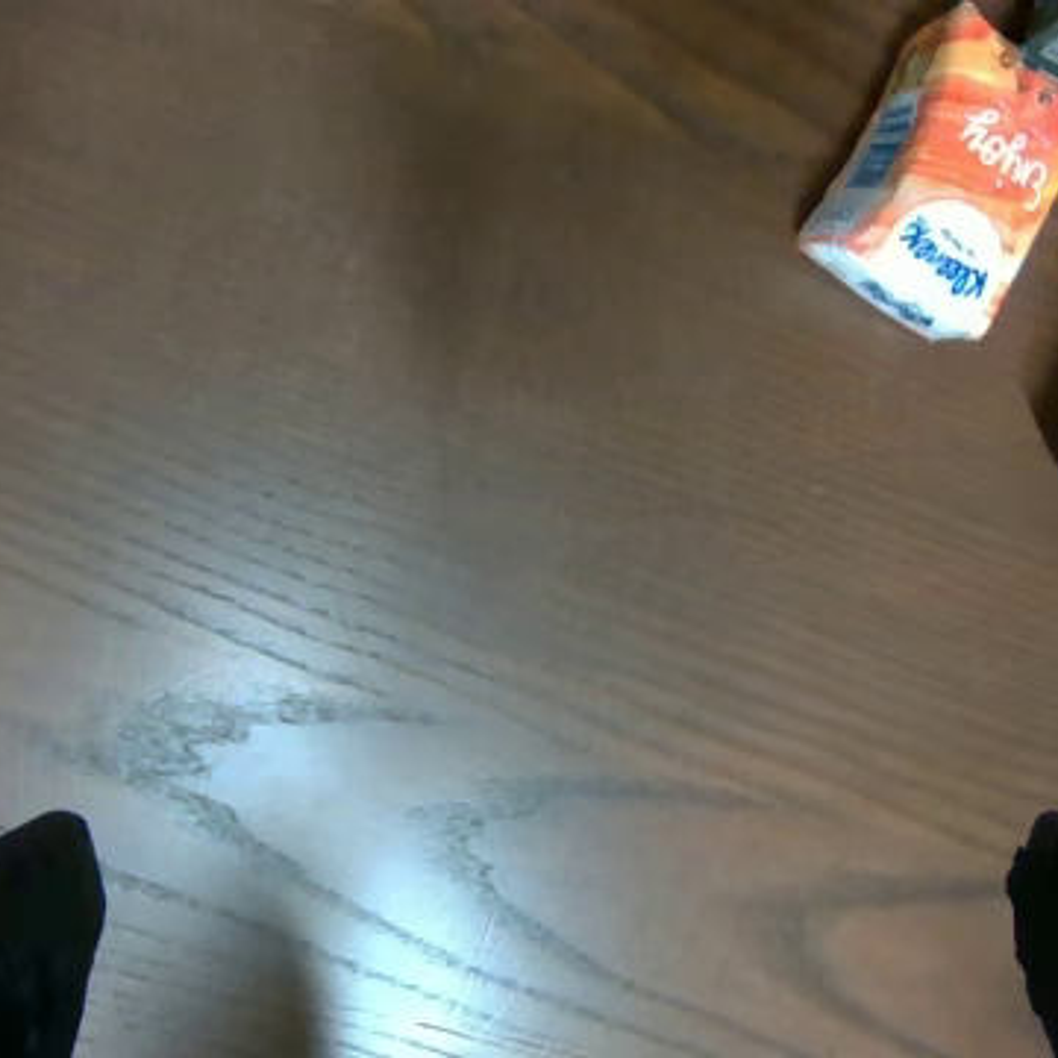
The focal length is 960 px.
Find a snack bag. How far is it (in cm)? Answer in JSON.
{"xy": [924, 224], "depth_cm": 24.6}
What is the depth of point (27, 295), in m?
0.25
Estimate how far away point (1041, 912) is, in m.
0.09
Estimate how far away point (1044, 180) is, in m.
0.25
